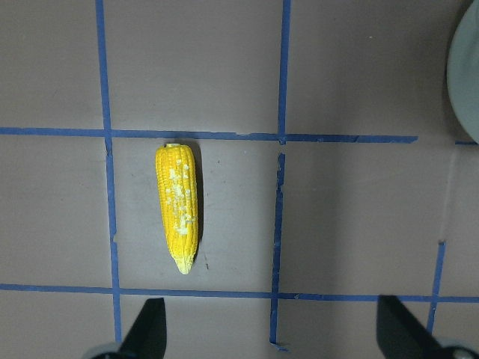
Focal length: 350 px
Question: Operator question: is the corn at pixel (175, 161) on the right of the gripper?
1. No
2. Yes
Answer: 1.

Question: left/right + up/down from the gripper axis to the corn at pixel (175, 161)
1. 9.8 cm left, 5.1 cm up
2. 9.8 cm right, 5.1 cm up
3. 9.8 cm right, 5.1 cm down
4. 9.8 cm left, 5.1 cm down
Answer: 1.

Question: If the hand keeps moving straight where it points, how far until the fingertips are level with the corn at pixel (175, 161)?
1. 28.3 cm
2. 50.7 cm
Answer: 1.

